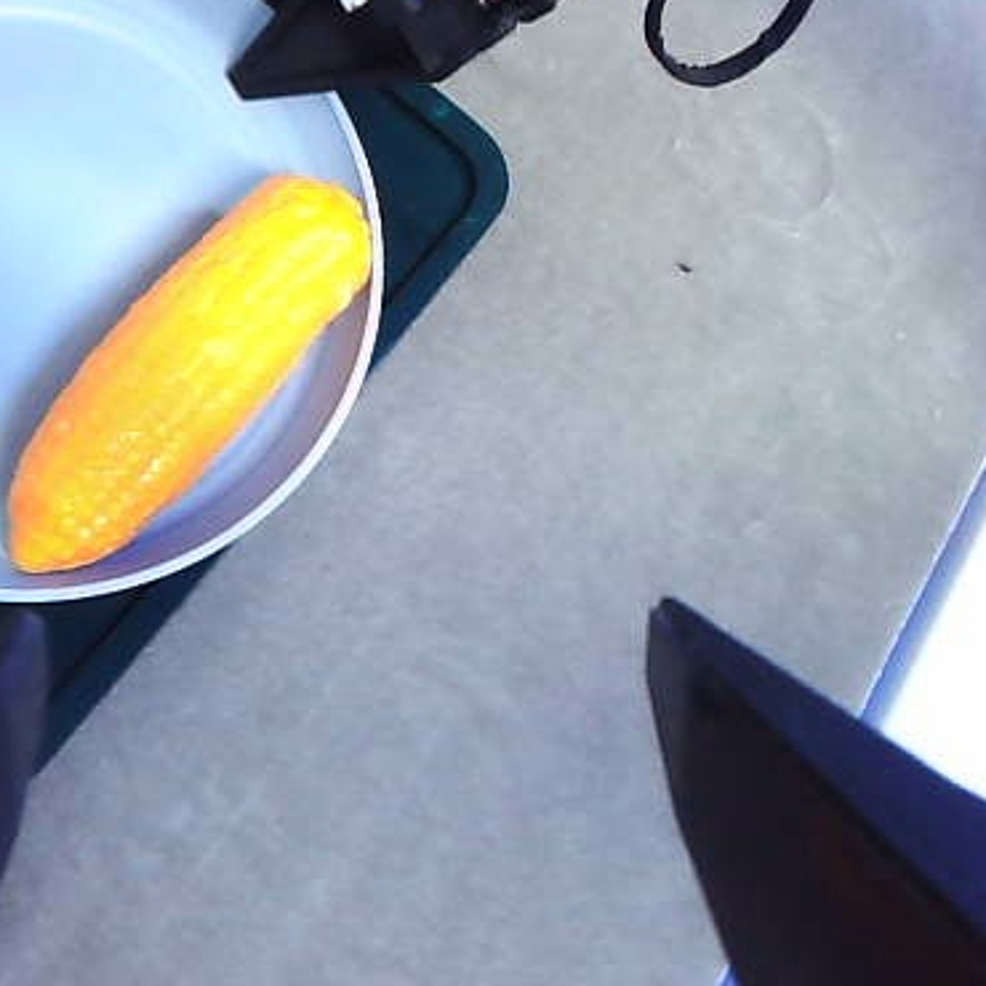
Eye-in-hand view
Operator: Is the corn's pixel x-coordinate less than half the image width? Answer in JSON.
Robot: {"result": "yes"}
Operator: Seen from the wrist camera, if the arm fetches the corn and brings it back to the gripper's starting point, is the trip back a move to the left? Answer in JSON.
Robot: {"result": "no"}
